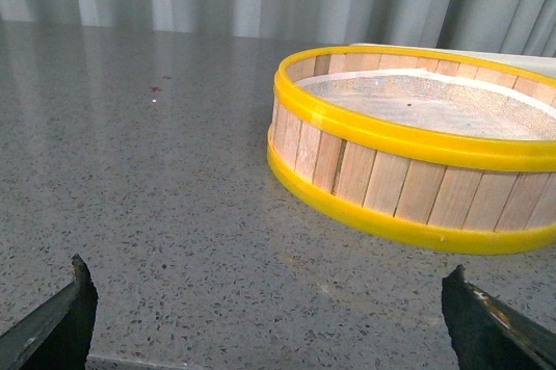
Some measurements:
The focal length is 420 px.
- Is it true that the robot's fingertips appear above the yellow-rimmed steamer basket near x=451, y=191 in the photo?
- No.
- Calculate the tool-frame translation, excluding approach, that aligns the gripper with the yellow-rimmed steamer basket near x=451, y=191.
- Right 10.7 cm, down 3.3 cm.
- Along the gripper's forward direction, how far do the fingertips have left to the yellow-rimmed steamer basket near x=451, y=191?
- 11.1 cm.
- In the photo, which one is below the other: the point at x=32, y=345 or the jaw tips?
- The point at x=32, y=345.
